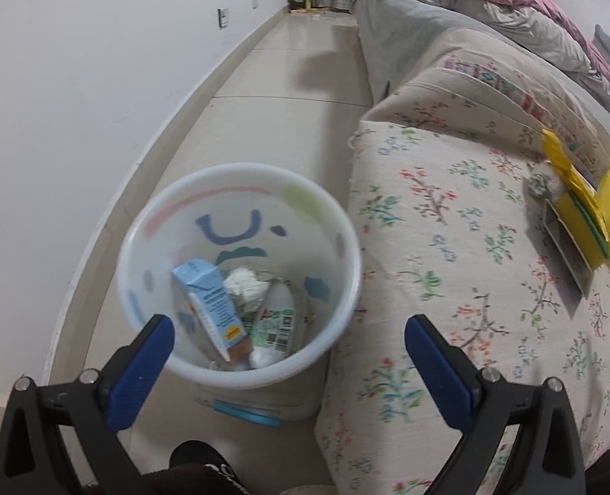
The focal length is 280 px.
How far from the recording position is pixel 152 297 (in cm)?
21.3

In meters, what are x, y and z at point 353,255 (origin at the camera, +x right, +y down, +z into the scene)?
(0.035, 0.006, 0.198)

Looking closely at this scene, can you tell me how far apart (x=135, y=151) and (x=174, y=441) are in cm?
62.1

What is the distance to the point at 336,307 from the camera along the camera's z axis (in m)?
0.197

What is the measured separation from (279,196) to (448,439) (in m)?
0.241

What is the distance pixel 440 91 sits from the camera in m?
0.231

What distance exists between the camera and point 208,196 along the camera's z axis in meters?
0.248

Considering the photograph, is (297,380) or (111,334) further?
(111,334)

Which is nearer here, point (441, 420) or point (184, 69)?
point (441, 420)

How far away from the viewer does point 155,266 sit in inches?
8.84

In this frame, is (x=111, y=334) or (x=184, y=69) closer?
(x=111, y=334)

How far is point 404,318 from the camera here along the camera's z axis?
15.9 centimetres

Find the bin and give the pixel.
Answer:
(344, 232)

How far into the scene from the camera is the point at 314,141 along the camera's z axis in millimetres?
735

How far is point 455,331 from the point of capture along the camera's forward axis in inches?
6.06

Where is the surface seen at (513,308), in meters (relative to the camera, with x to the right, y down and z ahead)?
(0.162, 0.048, 0.163)

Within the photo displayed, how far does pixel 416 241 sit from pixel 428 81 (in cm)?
18.7

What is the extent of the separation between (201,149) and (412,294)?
2.352 ft
